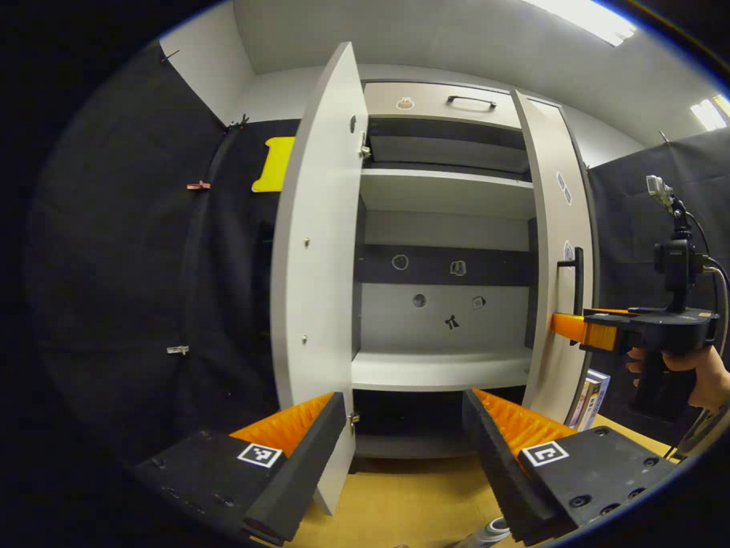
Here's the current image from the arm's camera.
less depth (the surface at x=429, y=448 vs the surface at x=396, y=237): the surface at x=429, y=448
camera range to the surface at x=531, y=196: 47.5 centimetres
nearer the camera, the surface at x=526, y=323 or the surface at x=454, y=121: the surface at x=454, y=121
proximity winner the surface at x=346, y=298 vs the surface at x=379, y=91: the surface at x=346, y=298
depth to the closed drawer near x=444, y=101: 45.0 centimetres
